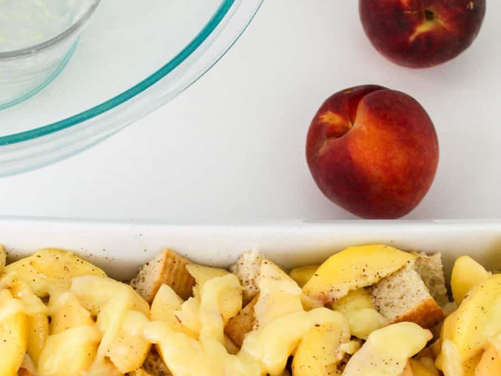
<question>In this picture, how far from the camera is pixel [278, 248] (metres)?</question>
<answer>From where the picture was taken, pixel [278, 248] is about 0.809 metres away.</answer>
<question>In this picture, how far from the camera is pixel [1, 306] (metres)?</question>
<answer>From where the picture was taken, pixel [1, 306] is about 0.778 metres away.</answer>
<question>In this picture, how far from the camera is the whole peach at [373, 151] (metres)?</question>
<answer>From where the picture was taken, the whole peach at [373, 151] is about 0.838 metres away.</answer>
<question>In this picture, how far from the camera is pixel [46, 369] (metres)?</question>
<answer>From where the picture was taken, pixel [46, 369] is about 0.782 metres away.</answer>
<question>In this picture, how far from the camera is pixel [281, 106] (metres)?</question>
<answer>From where the picture was taken, pixel [281, 106] is about 0.931 metres away.</answer>
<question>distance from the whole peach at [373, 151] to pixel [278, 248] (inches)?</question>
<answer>A string stretched from the whole peach at [373, 151] to pixel [278, 248] would measure 3.0 inches.</answer>
